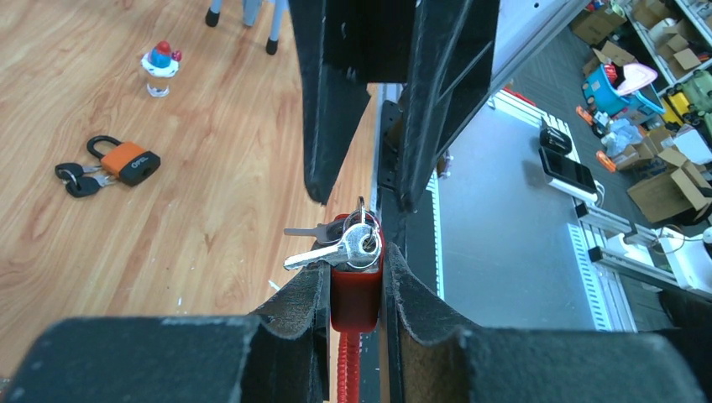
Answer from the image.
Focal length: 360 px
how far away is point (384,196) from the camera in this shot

581 mm

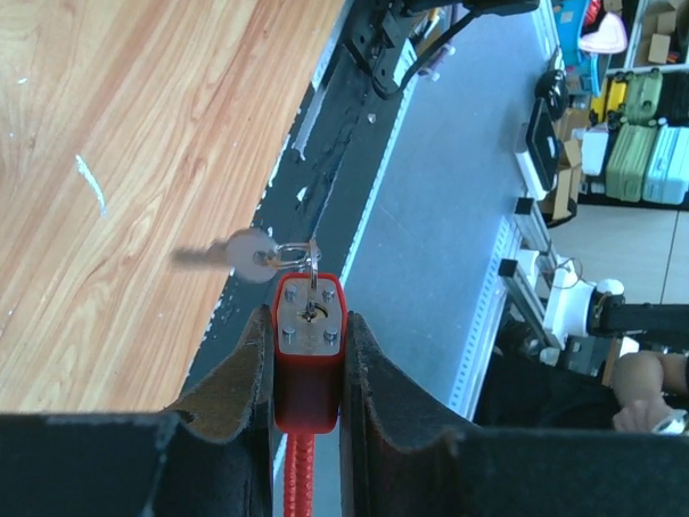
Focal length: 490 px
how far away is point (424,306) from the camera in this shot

581 mm

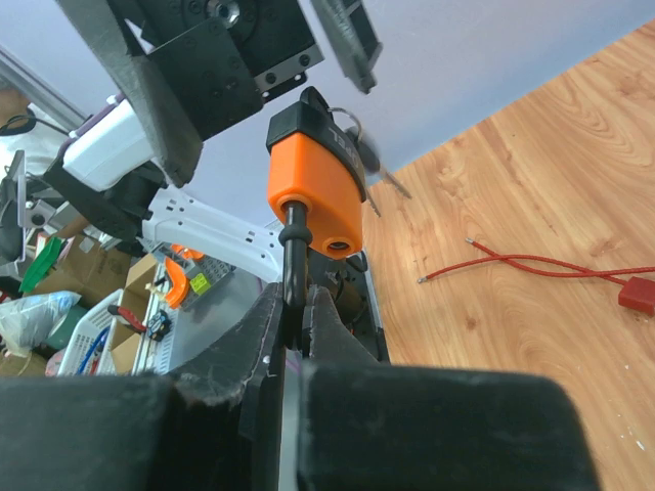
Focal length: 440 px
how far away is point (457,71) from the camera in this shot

738 mm

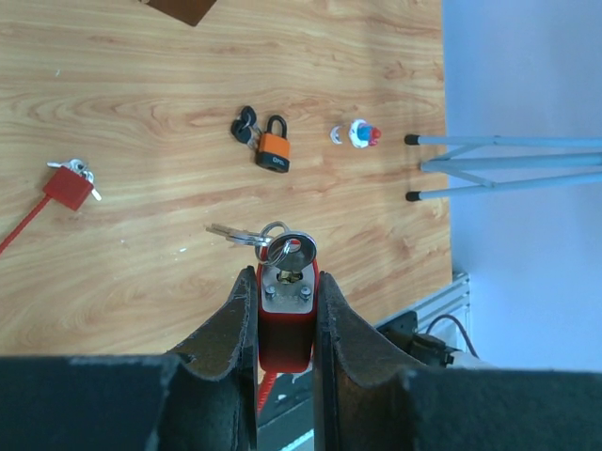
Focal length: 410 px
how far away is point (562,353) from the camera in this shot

798 mm

